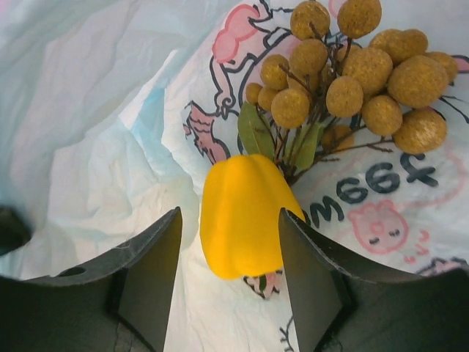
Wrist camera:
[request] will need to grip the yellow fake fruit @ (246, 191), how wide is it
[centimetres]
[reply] It measures about 7.3 cm.
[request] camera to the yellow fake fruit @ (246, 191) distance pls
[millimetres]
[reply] 191 mm.
